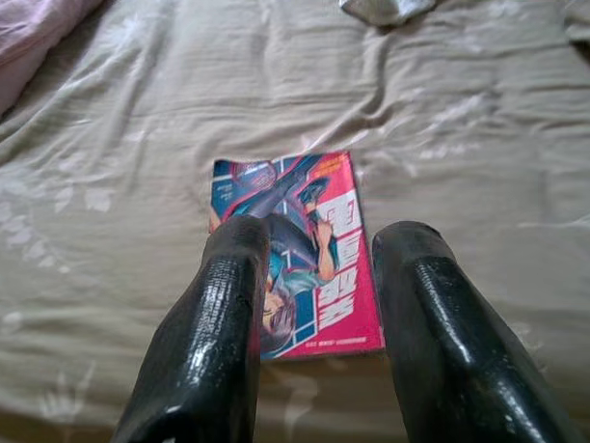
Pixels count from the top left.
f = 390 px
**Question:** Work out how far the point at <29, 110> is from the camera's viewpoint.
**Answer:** 514mm

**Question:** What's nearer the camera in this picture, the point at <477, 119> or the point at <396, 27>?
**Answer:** the point at <477, 119>

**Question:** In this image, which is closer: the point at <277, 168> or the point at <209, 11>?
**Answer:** the point at <277, 168>

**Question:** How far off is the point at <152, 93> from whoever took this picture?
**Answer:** 519mm

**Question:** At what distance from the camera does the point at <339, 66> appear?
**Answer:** 523mm

